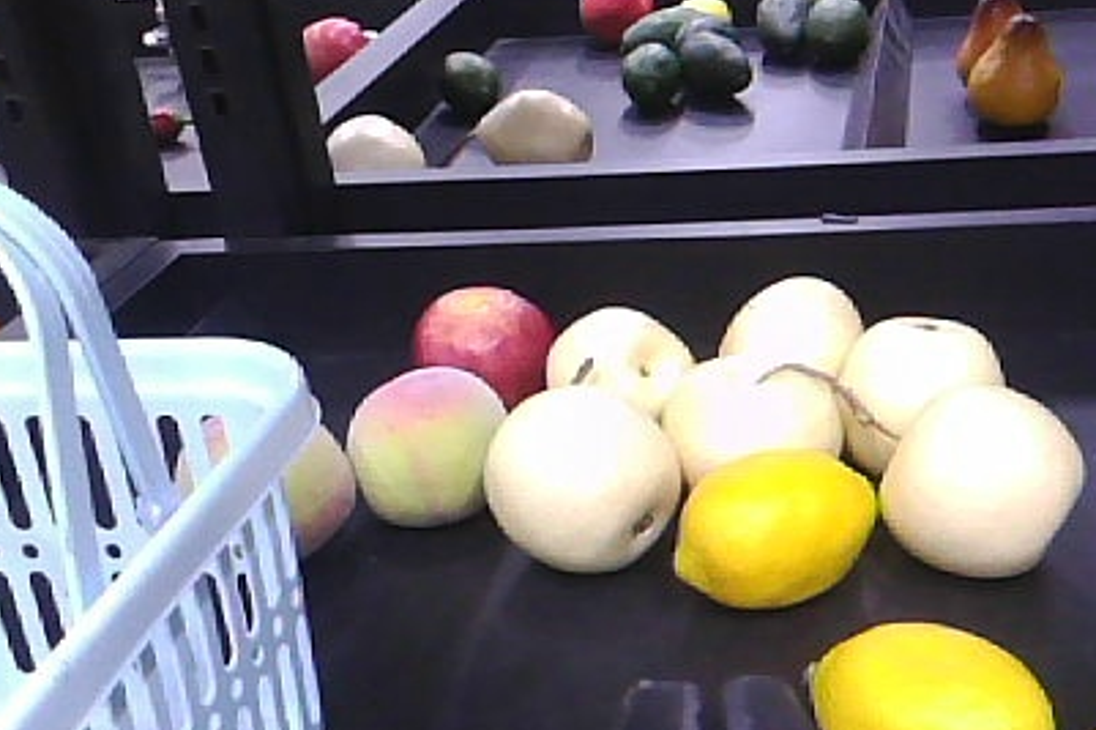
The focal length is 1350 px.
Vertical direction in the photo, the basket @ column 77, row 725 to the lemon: up.
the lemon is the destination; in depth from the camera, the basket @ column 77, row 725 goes farther
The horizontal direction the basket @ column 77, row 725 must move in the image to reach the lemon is right.
